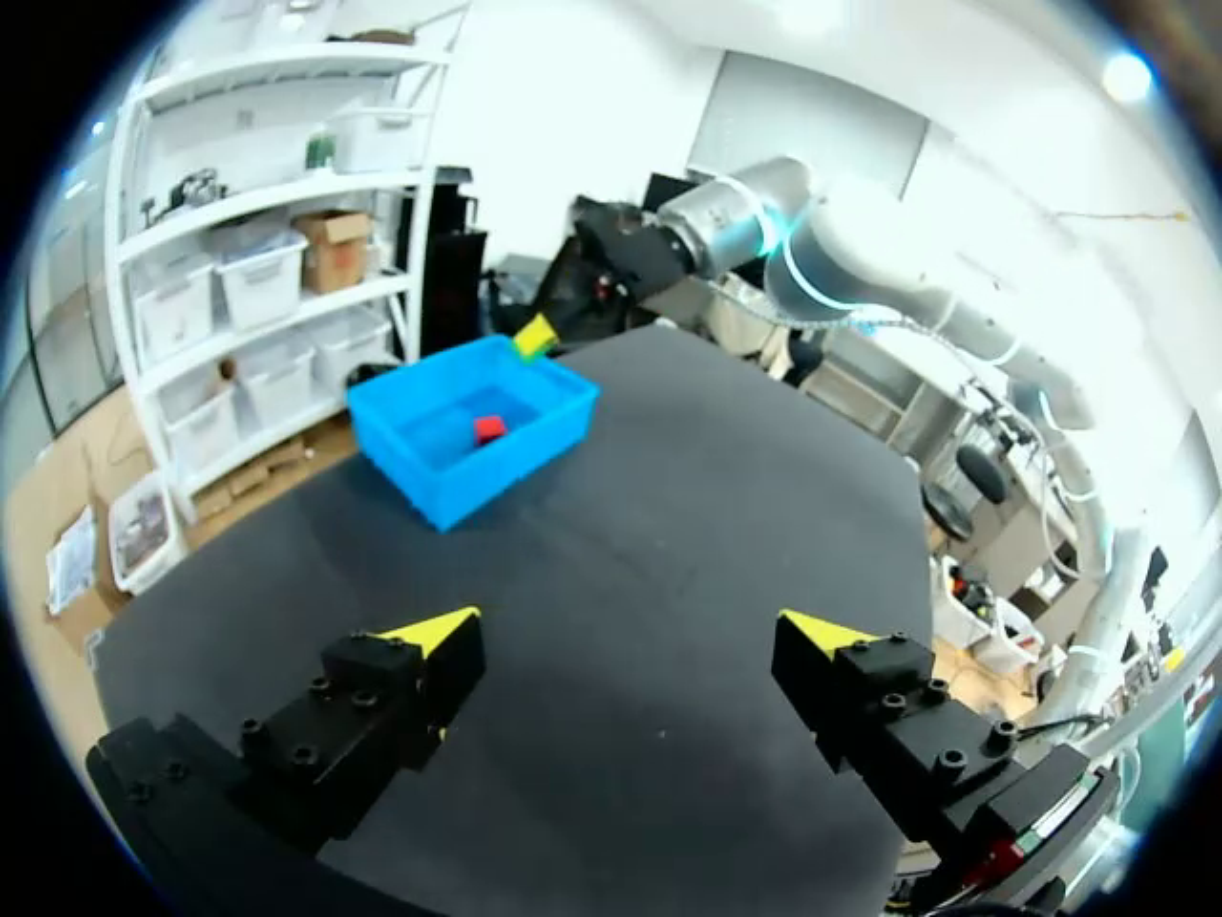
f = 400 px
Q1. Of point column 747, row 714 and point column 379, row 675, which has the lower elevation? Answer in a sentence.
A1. Point column 747, row 714 is lower.

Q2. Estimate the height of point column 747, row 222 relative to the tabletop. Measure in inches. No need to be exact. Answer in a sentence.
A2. Its height is 12 inches.

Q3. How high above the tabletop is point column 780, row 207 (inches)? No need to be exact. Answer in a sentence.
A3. It's 13 inches up.

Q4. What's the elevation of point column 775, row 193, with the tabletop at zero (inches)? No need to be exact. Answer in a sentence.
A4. Its height is 13 inches.

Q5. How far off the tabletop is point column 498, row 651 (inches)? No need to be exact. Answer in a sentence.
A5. Its height is 0 inches.

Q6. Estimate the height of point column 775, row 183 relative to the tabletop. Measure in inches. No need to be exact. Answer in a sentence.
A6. Its height is 14 inches.

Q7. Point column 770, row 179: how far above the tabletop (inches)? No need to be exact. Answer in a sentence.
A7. It's 14 inches up.

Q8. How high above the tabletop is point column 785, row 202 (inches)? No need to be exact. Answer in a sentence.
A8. It's 13 inches up.

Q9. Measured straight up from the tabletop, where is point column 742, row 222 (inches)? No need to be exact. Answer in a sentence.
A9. It's 12 inches up.

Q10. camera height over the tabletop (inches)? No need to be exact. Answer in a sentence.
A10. The camera is at 11 inches.

